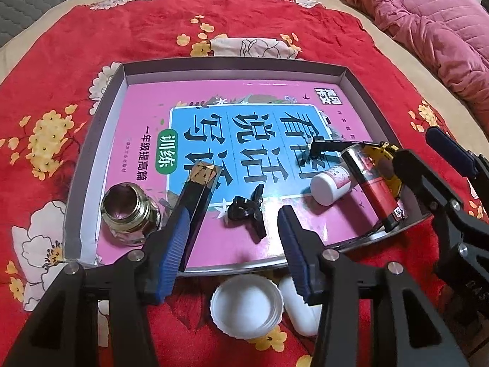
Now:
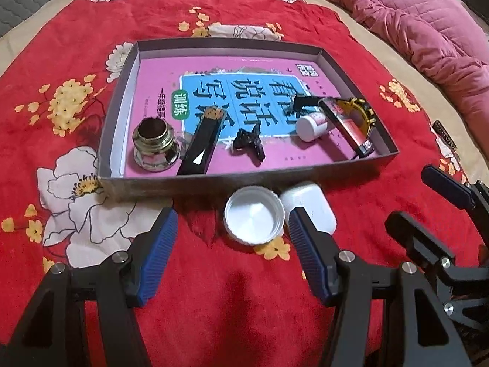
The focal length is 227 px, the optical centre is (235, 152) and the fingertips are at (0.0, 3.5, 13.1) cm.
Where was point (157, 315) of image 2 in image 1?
out of view
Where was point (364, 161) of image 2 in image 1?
[392, 236]
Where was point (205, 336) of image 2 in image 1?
out of view
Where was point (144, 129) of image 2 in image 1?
[111, 202]
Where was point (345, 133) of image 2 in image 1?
[373, 198]
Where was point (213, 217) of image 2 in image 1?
[199, 301]
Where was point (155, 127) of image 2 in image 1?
[126, 198]
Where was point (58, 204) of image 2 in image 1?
[31, 273]
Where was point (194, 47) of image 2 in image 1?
[191, 69]
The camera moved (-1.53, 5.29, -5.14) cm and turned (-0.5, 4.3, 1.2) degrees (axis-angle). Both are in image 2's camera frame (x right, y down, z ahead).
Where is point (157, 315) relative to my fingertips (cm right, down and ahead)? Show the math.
Match in image 1: out of view, so can't triangulate
Estimated depth ≈ 12.6 cm
Right of the camera ≈ -5.6 cm
Down from the camera ≈ 11.8 cm
From the fingertips = (right, down, depth) − fingertips = (-5.6, 11.8, 12.6) − (0.0, 3.5, 13.1) = (-5.6, 8.3, -0.5) cm
Is that point where the fingertips would close? no
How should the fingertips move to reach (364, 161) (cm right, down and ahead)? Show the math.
Match in image 1: (392, 236)
Lens distortion: too large to triangulate
Estimated depth ≈ 20.0 cm
Right of the camera ≈ 12.9 cm
Down from the camera ≈ 0.9 cm
From the fingertips = (right, down, depth) − fingertips = (12.9, 0.9, 20.0) − (0.0, 3.5, 13.1) = (12.9, -2.6, 6.9) cm
Is that point where the fingertips would close? no
